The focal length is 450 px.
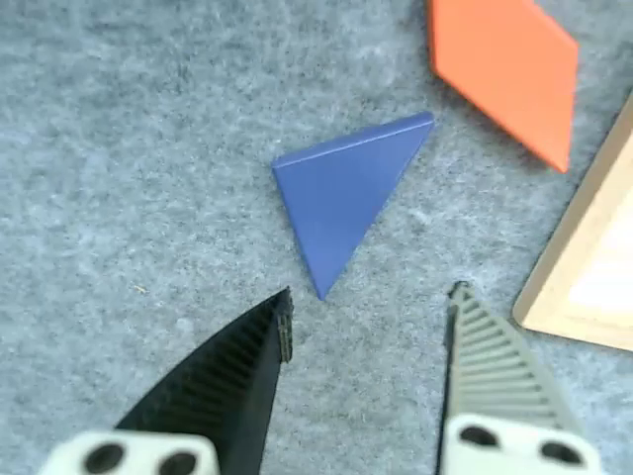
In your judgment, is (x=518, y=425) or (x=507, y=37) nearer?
(x=518, y=425)

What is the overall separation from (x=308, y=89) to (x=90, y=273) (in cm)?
9.6

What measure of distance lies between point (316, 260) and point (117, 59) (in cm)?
8.1

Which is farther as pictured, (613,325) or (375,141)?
(613,325)

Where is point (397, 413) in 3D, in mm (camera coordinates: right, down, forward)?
(33, 70, 179)

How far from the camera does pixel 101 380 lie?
17.4cm

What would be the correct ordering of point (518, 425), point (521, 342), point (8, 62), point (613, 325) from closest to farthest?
point (518, 425) → point (521, 342) → point (8, 62) → point (613, 325)

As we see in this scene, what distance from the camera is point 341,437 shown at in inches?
7.34

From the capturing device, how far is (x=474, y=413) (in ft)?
0.26

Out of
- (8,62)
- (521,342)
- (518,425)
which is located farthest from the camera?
(8,62)

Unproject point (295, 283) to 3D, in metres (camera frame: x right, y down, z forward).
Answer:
(-0.007, 0.016, 0.154)

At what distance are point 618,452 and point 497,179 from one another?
14.2 cm

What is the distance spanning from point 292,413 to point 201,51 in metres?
0.14

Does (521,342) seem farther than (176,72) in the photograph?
No

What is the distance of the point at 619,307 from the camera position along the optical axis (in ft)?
0.51

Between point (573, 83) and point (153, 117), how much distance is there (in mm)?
115

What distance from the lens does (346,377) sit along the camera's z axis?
0.17 m

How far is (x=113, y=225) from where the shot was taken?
14.5 centimetres

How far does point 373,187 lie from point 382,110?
0.02 m

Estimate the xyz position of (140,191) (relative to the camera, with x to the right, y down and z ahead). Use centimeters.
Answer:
(-5.4, -1.4, 13.9)

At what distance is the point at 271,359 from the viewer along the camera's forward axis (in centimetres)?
10.8

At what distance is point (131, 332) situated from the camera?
0.538ft

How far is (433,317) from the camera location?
0.16 metres
